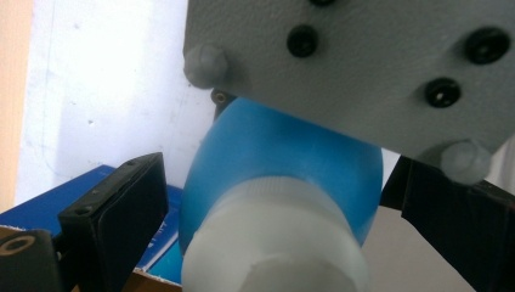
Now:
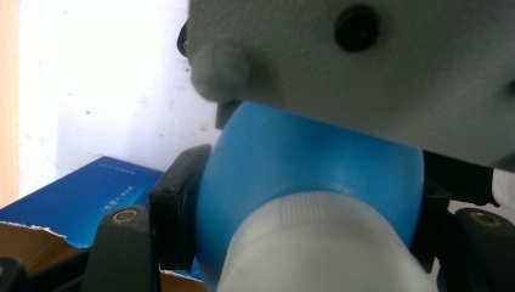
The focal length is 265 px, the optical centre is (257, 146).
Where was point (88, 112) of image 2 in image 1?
[90, 121]
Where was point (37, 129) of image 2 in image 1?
[38, 136]
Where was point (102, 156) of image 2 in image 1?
[101, 164]
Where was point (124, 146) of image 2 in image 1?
[124, 156]
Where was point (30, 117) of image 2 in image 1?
[33, 124]
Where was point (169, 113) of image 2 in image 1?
[170, 126]
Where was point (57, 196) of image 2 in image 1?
[56, 203]
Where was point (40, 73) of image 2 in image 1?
[47, 82]
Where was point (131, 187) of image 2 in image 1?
hidden
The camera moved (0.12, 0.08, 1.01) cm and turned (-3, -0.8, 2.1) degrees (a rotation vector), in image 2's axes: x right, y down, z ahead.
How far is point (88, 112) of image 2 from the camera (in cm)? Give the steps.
Match in image 1: (90, 121)
Lens distortion: small
Without the rotation = (90, 121) rotated by (3, 0.8, -2.1) degrees = (93, 113)
Shift in x = 93 - 88 = 5 px, too small to triangulate
Estimated depth ≈ 35.1 cm
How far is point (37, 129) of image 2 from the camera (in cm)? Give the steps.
Match in image 1: (38, 136)
Lens distortion: small
Without the rotation = (38, 136) rotated by (3, 0.8, -2.1) degrees = (43, 130)
Shift in x = 43 - 37 = 6 px, too small to triangulate
Estimated depth ≈ 36.3 cm
